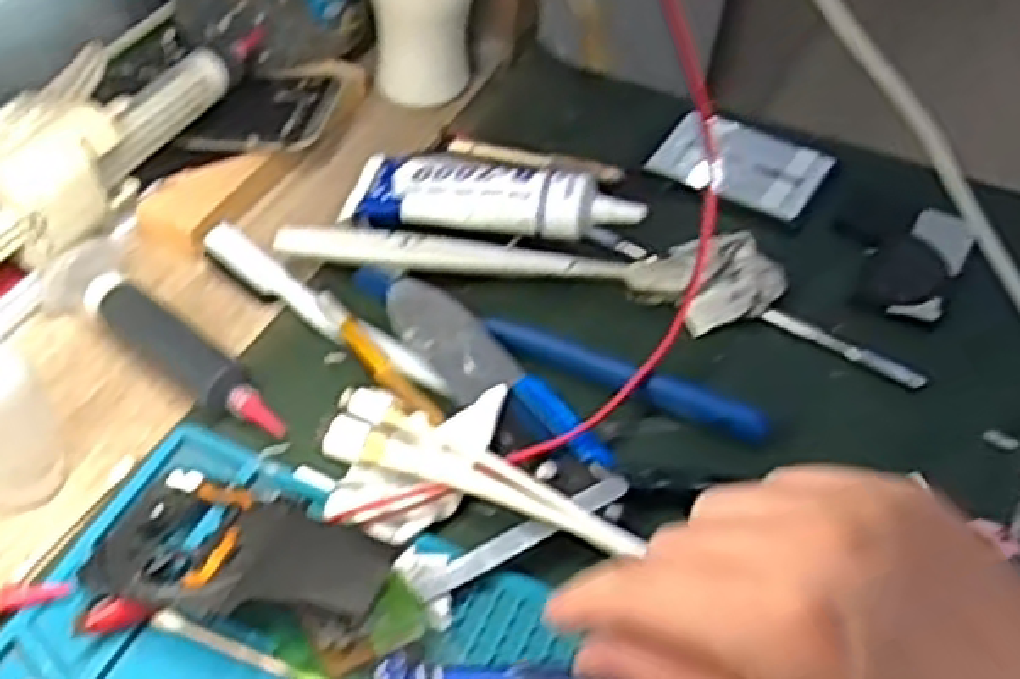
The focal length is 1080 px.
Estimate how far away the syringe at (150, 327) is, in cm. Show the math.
Edge pixels: (69, 249), (273, 441)
True size across the view ≈ 11.9 cm
Apparent size = √((273 - 69)² + (441 - 249)²) = 280 px
Distance from the camera = focal length × true size / apparent size = 1080 × 11.9 / 280 = 45.9 cm
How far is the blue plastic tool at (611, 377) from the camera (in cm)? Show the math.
Edge pixels: (484, 324), (770, 433)
True size across the view ≈ 12.5 cm
Apparent size = √((770 - 484)² + (433 - 324)²) = 306 px
Distance from the camera = focal length × true size / apparent size = 1080 × 12.5 / 306 = 44.1 cm
